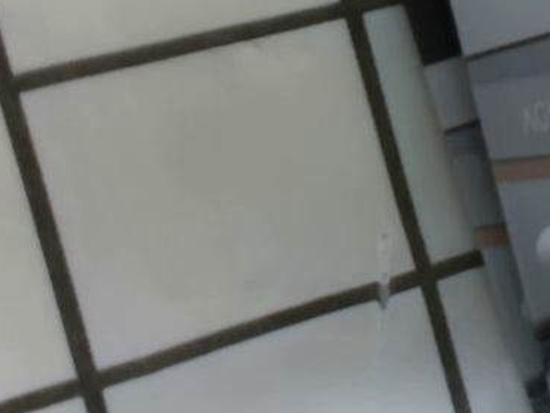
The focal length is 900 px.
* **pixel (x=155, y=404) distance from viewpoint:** 161 mm.
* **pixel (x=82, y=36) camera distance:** 157 mm.
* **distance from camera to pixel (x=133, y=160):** 160 mm.
